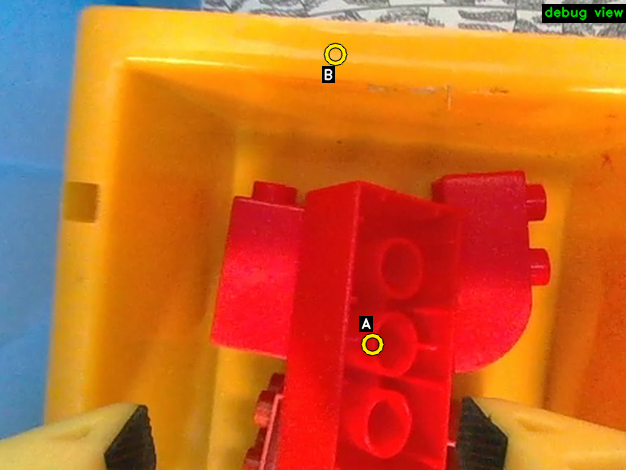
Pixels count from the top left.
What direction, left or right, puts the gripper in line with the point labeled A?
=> right
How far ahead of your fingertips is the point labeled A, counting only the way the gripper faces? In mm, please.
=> 22
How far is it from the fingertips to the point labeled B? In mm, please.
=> 62
